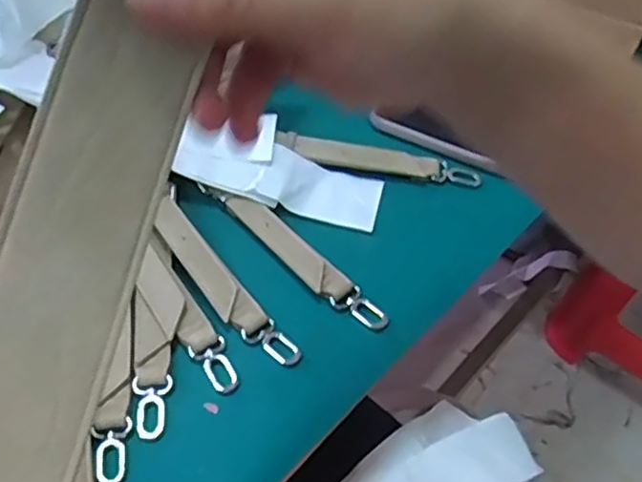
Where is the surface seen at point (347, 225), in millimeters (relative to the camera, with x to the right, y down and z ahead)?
(21, -12, 542)

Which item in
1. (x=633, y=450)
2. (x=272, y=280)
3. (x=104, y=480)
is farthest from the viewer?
(x=633, y=450)

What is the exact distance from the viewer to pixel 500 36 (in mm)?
221

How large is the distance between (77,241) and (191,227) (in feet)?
1.011

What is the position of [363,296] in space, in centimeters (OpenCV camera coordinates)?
(3.2, 4.1, 49.1)

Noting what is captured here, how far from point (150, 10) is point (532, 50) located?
126 millimetres

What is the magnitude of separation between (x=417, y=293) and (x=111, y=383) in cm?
22.9

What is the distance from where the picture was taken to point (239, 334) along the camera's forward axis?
46.1cm

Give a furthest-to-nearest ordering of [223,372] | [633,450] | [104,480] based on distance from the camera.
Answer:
[633,450], [223,372], [104,480]

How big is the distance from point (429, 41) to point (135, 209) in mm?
106

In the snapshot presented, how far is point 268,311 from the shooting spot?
47.4cm

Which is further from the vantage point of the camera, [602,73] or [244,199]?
[244,199]

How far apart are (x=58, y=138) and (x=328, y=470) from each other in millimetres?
452

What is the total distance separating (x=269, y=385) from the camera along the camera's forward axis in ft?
1.459

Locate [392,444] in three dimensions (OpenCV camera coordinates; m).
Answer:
(0.058, 0.167, 0.539)

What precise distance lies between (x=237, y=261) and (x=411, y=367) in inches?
34.15

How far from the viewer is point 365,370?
45.4cm

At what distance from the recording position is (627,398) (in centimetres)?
129.4

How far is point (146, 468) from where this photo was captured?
1.307 feet

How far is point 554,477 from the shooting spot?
3.921ft

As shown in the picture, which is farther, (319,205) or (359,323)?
(319,205)

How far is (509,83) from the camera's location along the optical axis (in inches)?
9.30
